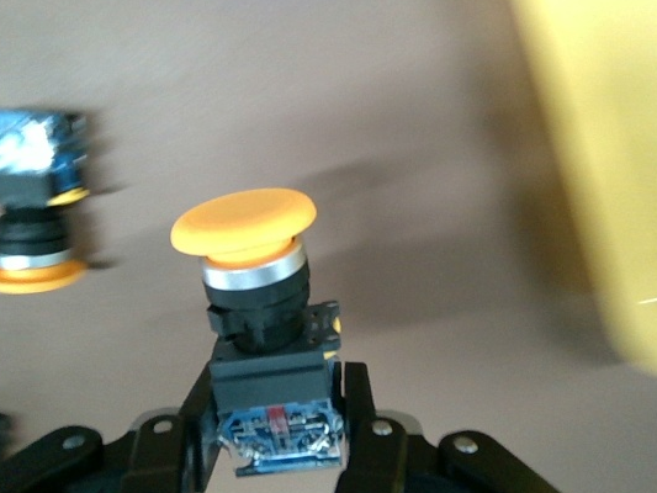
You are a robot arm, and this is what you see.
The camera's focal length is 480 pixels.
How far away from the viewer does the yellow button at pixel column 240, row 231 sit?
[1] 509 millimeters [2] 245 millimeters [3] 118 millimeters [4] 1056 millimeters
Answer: [3]
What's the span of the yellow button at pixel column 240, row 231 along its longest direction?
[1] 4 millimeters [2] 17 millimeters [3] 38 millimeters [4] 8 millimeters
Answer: [3]
